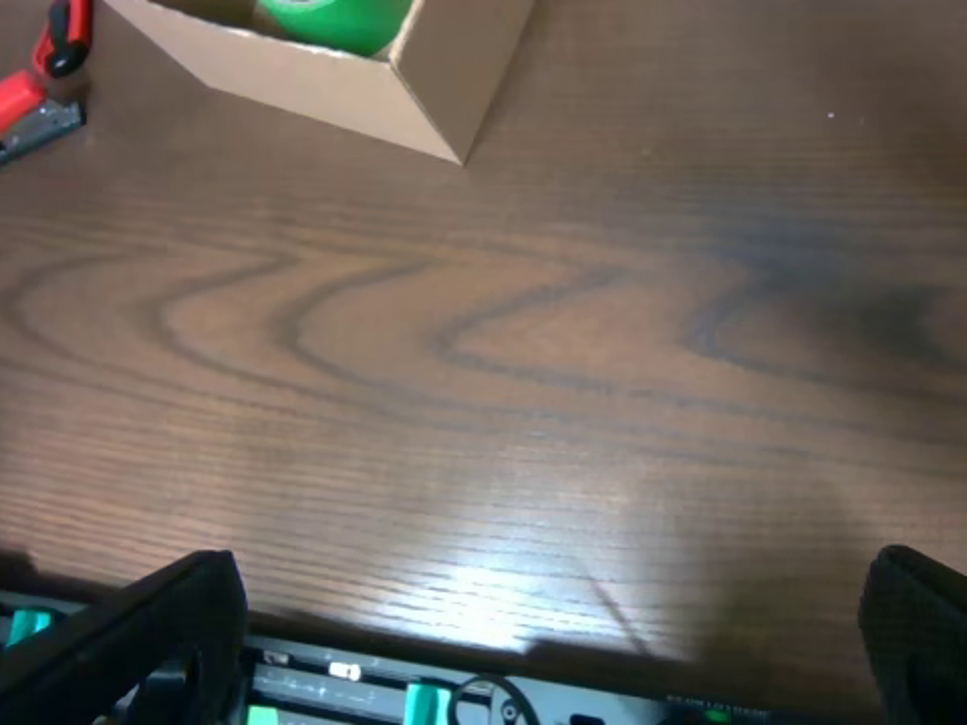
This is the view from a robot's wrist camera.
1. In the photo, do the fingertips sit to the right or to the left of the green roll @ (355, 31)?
right
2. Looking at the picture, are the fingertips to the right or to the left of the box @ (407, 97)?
right
